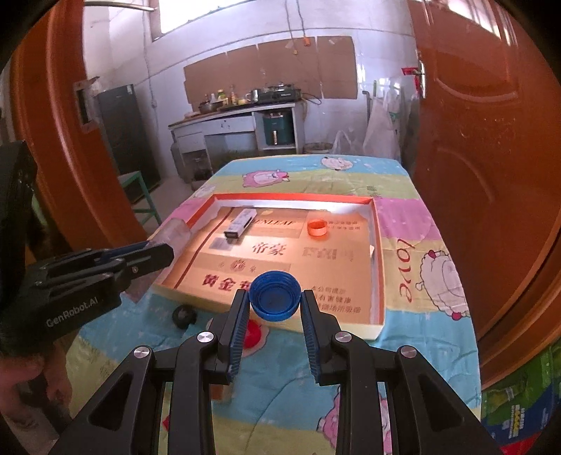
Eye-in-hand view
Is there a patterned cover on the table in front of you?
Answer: Yes, there is.
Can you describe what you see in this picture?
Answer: A round blue object is between dark gripper fingers above a table with a colorful patterned cover and a shallow tray, with a kitchen counter in the background.
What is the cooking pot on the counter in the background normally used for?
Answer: It is normally used for cooking food.
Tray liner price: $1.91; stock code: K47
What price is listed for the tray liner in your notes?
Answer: $1.91
What's the range from the camera to pixel (270, 242), in m? Roughly is fine. Return JSON.
Answer: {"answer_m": 0.32}
